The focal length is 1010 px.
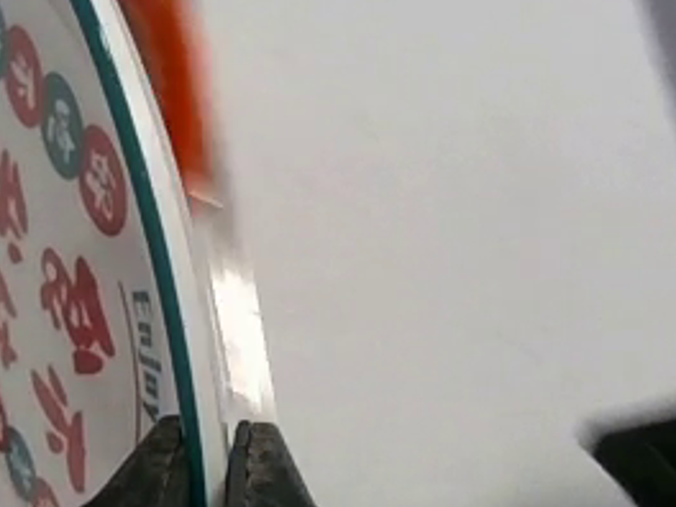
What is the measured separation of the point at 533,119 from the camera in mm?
728

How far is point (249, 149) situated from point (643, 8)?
363 millimetres

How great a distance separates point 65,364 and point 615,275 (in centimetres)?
57.6

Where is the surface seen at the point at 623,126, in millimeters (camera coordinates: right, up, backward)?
(207, 91, -762)

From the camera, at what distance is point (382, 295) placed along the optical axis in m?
0.63

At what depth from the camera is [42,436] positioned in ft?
0.69

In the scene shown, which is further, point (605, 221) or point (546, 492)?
point (605, 221)

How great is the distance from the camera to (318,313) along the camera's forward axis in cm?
61.1

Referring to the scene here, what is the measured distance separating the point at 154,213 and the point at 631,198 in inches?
25.99

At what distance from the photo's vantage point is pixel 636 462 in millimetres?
433

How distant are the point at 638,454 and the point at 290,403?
0.22 meters

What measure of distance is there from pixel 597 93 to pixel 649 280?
0.14m

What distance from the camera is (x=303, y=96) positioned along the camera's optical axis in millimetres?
654

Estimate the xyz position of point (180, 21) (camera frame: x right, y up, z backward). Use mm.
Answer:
(-70, 102, -448)

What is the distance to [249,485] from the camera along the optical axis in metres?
0.11

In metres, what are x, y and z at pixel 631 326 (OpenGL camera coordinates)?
(0.201, -0.051, -0.709)

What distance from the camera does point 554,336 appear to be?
2.228 ft

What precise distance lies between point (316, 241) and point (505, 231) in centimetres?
14.0

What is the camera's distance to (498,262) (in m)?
0.68
